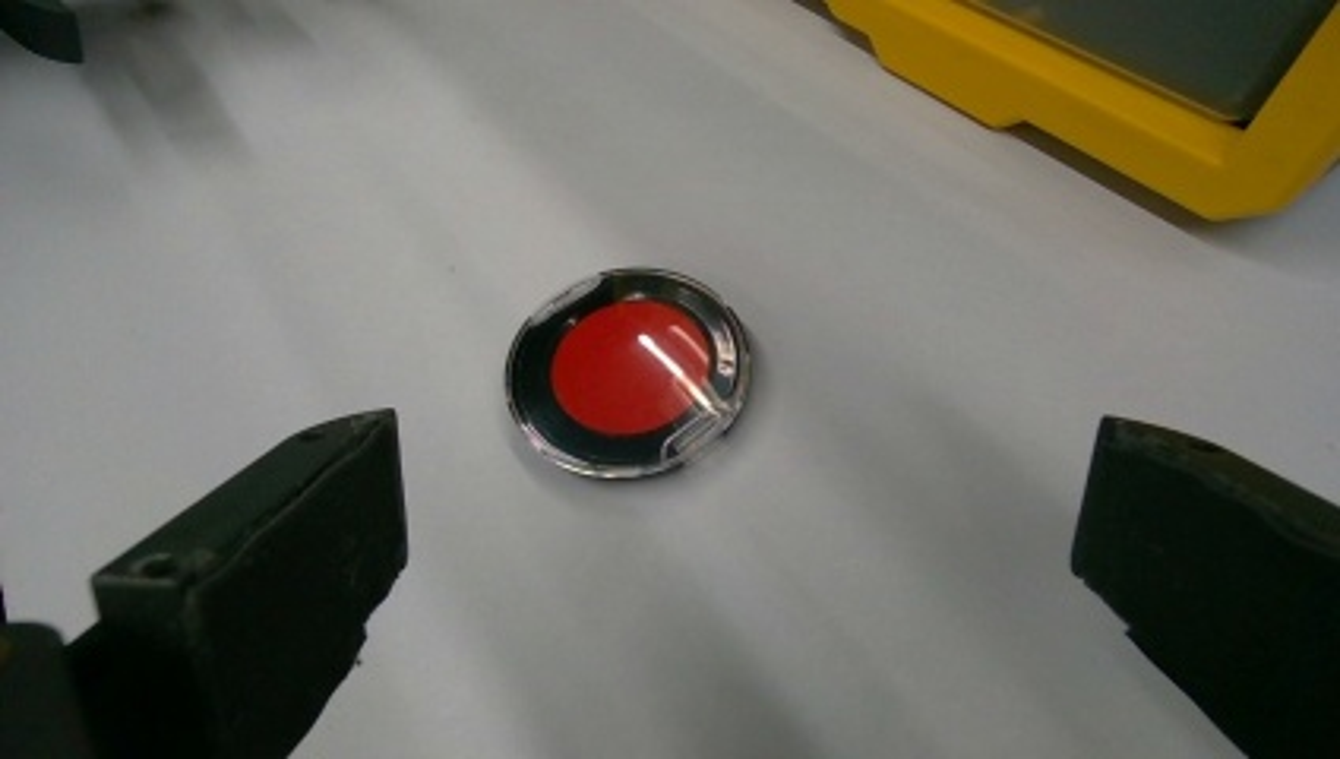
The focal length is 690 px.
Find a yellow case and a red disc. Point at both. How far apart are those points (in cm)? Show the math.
Yellow case: at (1230, 169), depth ≈ 17.2 cm
Red disc: at (630, 358), depth ≈ 17.7 cm
Difference across the image ≈ 15.9 cm
Depth difference = 17.7 - 17.2 = 0.5 cm
Distance = sqrt(difference across the image^2 + depth difference^2) = sqrt(15.9^2 + 0.5^2) = 15.9 cm
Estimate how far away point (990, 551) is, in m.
0.15
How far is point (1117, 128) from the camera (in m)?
0.19
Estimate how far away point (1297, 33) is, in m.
0.16
